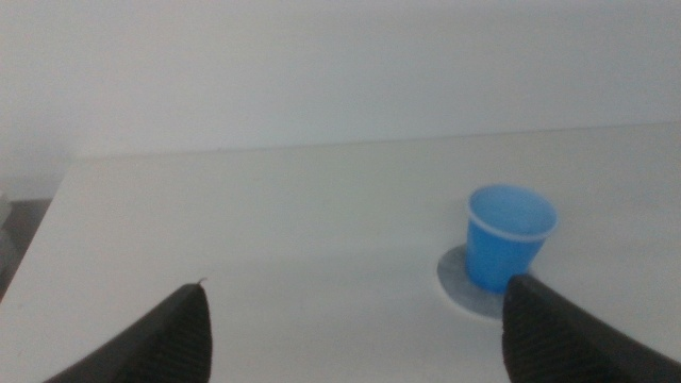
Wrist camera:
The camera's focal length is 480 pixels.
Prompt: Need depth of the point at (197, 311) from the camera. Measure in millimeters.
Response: Roughly 109 mm from the viewpoint.

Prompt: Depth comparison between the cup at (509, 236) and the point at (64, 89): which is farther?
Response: It would be the point at (64, 89).

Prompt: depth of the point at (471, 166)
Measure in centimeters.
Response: 57.8 cm from the camera.

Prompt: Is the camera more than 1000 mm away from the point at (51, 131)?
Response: nope

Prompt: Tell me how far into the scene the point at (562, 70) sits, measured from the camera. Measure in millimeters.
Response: I'd say 606 mm.

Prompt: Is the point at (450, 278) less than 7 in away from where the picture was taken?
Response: nope

